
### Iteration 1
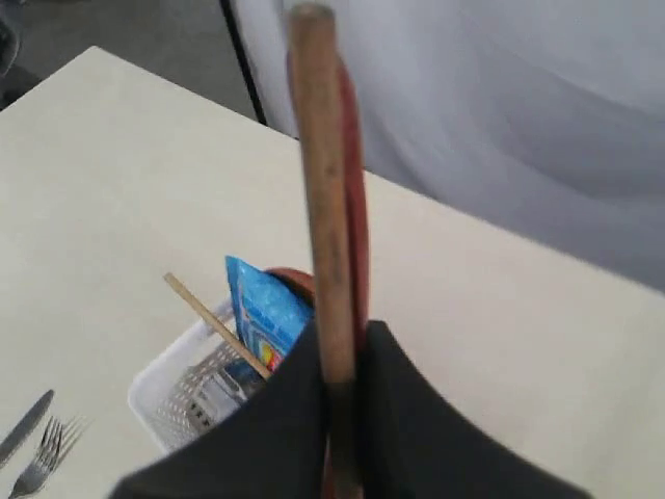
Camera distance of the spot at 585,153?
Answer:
830 millimeters

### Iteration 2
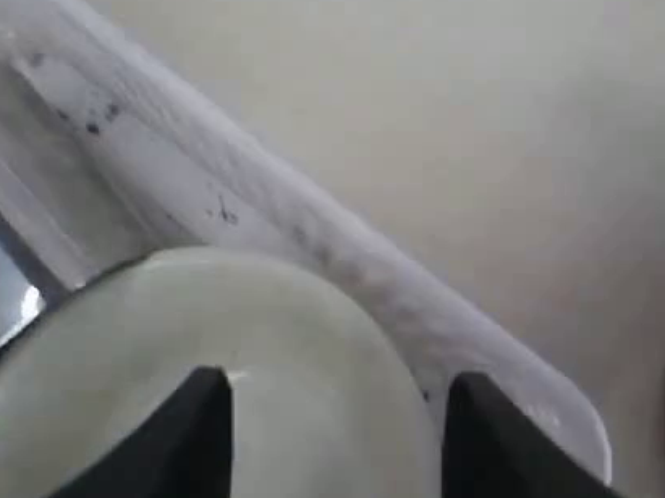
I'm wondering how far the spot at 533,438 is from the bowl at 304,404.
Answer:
150 millimeters
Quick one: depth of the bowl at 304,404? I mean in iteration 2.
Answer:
240 millimeters
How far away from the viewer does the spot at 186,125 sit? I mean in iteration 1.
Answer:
671 millimeters
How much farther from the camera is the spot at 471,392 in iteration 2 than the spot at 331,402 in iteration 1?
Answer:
29 millimeters
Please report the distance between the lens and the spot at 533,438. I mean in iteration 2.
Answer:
96 millimeters
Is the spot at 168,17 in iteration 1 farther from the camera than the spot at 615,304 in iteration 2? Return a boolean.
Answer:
True
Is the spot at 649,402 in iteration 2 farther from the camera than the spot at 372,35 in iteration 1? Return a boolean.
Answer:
False
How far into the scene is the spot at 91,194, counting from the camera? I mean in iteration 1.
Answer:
631 millimeters
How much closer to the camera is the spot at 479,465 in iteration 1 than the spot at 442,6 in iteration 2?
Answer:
201 millimeters
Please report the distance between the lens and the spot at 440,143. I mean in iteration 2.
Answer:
257 millimeters
